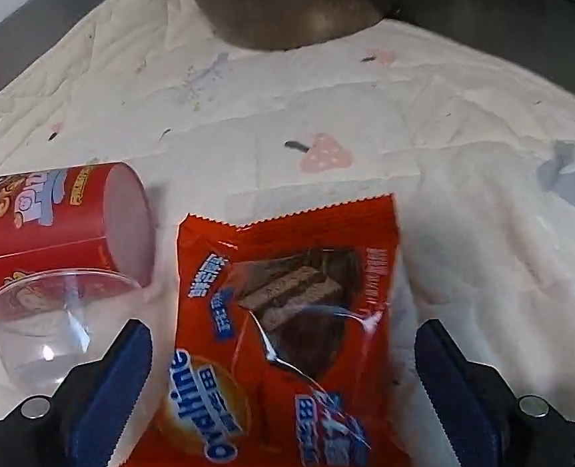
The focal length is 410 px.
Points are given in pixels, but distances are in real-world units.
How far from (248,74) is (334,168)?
4.91 inches

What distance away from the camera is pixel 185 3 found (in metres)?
0.38

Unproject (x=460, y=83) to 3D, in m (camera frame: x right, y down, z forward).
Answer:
(0.096, -0.082, 0.203)

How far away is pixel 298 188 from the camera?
0.19 m

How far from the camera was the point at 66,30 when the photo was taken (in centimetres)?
32.8

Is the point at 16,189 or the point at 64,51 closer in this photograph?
the point at 16,189

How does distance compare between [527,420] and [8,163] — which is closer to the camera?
[527,420]

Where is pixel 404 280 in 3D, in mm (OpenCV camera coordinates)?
(43, 17, 146)

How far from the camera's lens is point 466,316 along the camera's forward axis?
12.9cm

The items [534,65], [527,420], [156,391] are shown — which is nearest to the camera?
[527,420]

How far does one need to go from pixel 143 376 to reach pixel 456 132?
167 millimetres

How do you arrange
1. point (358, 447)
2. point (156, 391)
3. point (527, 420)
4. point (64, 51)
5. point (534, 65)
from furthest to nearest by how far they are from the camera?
1. point (64, 51)
2. point (534, 65)
3. point (156, 391)
4. point (358, 447)
5. point (527, 420)

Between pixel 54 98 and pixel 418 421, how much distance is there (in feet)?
1.29

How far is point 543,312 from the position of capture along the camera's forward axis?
0.12 metres

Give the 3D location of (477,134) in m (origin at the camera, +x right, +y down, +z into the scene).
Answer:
(0.090, -0.046, 0.175)

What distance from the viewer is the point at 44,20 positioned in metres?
0.31

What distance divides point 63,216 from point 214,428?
9.8 centimetres

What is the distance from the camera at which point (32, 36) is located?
1.008 ft

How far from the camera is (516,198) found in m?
0.15

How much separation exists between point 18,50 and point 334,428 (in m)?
0.41

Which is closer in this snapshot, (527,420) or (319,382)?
(527,420)

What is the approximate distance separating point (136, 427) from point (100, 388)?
0.07m

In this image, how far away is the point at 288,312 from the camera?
0.12 m
